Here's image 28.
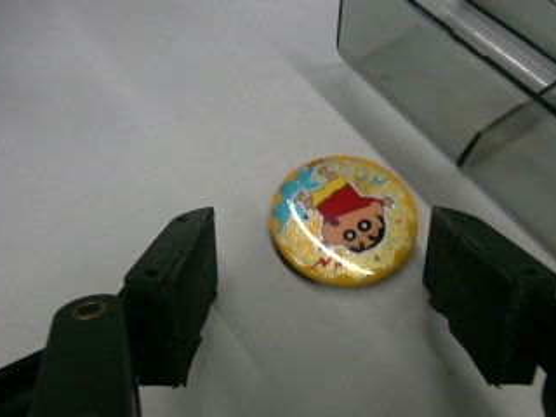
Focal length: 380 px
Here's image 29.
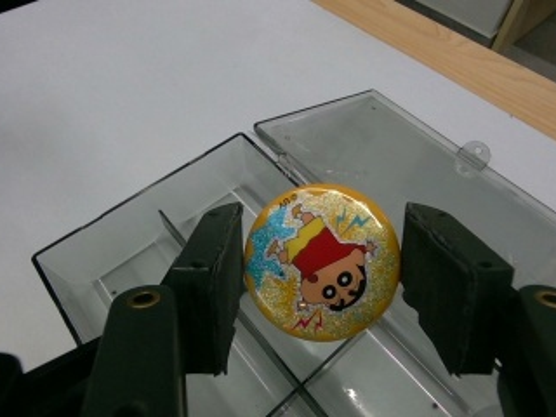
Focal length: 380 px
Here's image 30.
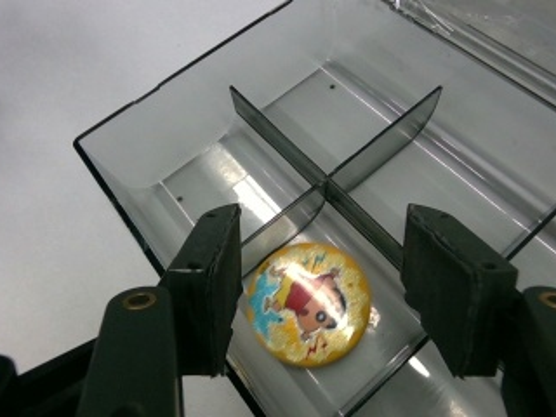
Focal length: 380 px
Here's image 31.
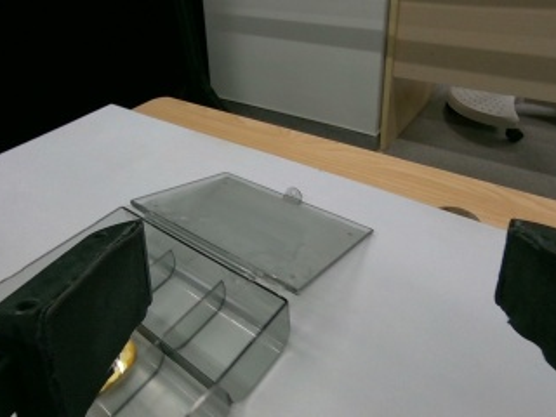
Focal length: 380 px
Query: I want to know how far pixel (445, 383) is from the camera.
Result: approximately 229 millimeters
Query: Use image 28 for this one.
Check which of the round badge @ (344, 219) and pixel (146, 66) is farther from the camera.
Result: pixel (146, 66)
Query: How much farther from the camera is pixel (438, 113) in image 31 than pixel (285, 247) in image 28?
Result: 1709 millimeters
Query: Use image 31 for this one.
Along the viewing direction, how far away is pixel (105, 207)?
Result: approximately 403 millimeters
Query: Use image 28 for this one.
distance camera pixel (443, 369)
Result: approximately 96 millimeters
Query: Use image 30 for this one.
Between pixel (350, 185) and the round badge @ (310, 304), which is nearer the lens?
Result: the round badge @ (310, 304)
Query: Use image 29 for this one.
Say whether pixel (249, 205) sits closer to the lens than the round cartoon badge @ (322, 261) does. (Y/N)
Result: N
